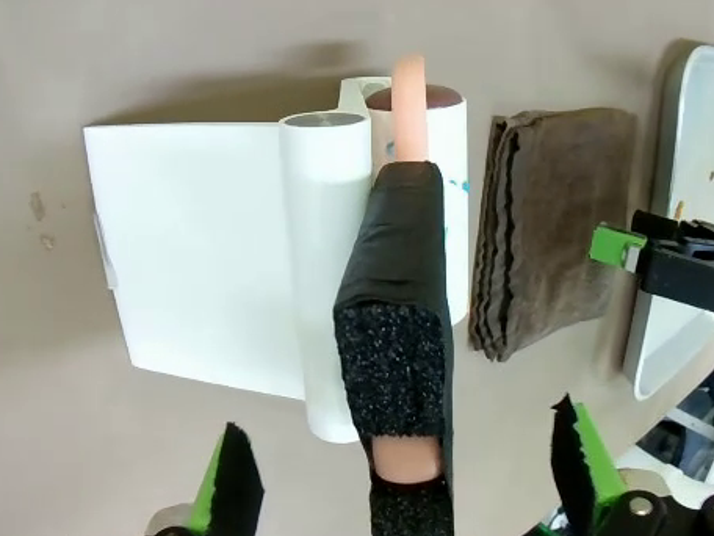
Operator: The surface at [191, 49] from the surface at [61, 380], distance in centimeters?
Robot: about 14.5 centimetres
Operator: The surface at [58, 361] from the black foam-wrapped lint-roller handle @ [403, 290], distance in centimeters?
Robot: about 17.6 centimetres
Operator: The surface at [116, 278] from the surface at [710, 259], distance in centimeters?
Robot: about 32.2 centimetres
